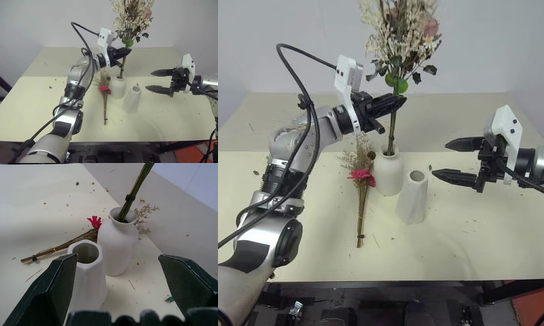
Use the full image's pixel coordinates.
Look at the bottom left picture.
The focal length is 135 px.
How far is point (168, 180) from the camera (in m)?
0.68
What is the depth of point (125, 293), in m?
0.27
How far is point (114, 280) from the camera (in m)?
0.29
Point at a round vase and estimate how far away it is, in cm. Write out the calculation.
Pixel: (117, 244)
Edges: (97, 236), (135, 247)
Size in the image = √((135 − 97)² + (247 − 236)²) = 40 px
Physical size ≈ 7.1 cm
Distance = focal length × physical size ÷ size in the image = 135 × 7.1 ÷ 40 = 24.0 cm
